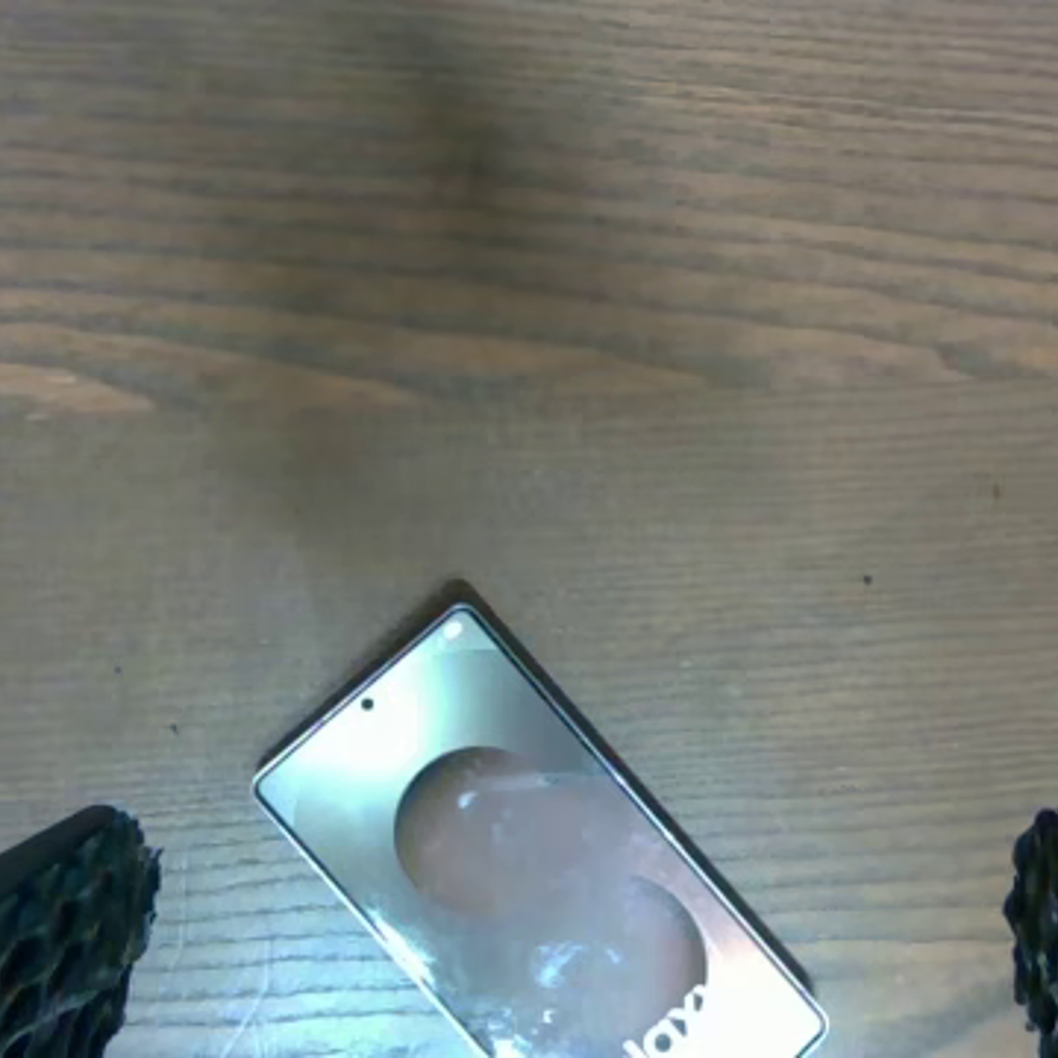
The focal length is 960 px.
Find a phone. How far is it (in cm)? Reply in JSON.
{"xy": [448, 792], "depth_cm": 25.9}
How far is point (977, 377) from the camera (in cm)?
30.8
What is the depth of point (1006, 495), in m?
0.306
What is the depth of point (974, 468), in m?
0.305
